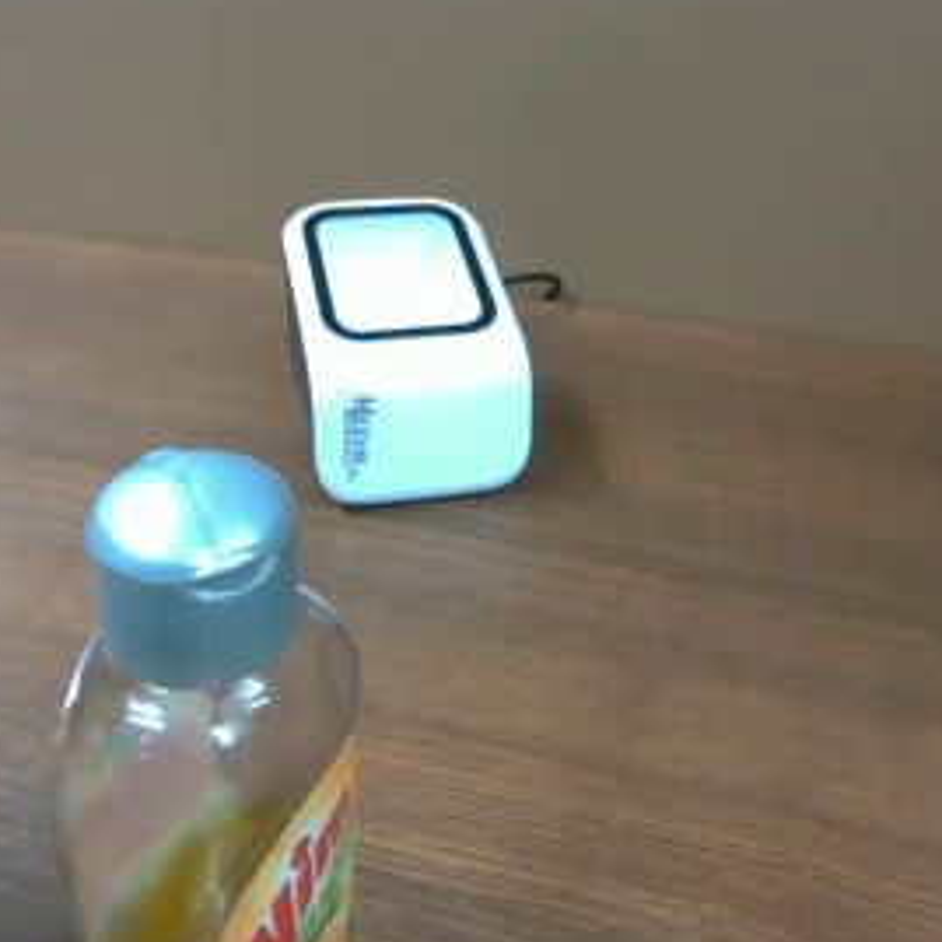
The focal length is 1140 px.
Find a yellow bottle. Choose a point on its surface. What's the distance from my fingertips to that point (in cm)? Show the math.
Where the fingertips would meet: pixel (462, 744), depth ~ 9.5 cm
Yellow bottle: pixel (208, 821), depth ~ 17.6 cm
Ahead = object depth - fingertip depth = 17.6 - 9.5 = 8.1 cm
Right of the fingertips ~ -4.0 cm
Down from the fingertips ~ 4.2 cm
Total distance = sqrt(ahead**2 + right**2 + down**2) = sqrt(8.1**2 + (-4.0)**2 + 4.2**2) = 10.0 cm
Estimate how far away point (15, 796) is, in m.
0.319
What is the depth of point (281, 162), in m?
0.656
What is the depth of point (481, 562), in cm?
42.9
